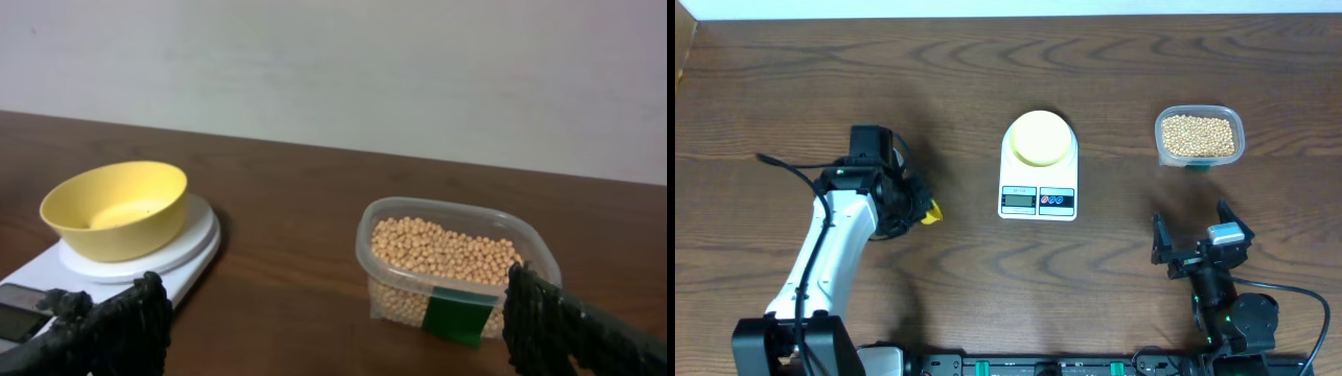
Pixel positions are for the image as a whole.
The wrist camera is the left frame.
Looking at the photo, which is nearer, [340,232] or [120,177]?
[120,177]

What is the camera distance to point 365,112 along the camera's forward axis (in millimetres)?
578

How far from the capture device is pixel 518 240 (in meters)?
0.307

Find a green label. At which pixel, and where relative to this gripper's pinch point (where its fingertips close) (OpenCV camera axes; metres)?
(456, 316), offset (0.097, 0.065, 0.165)

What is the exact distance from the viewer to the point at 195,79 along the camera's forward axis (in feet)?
1.988

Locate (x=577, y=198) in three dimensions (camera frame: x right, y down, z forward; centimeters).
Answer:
(36.6, 1.7, 49.6)

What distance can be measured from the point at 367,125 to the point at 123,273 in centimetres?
42.7

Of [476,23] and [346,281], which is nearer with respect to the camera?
[346,281]

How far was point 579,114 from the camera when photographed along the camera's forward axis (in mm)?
517

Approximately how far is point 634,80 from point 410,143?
1.067 feet

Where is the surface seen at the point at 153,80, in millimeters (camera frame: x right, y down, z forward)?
(-327, -197, 622)

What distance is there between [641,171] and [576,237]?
9.95 inches

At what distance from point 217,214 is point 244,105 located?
0.845ft

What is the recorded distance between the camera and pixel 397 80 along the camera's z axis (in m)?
0.544

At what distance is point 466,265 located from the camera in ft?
0.962

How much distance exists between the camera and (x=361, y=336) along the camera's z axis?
0.286 metres

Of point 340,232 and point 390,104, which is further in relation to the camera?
point 390,104

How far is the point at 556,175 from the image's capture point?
55.7cm
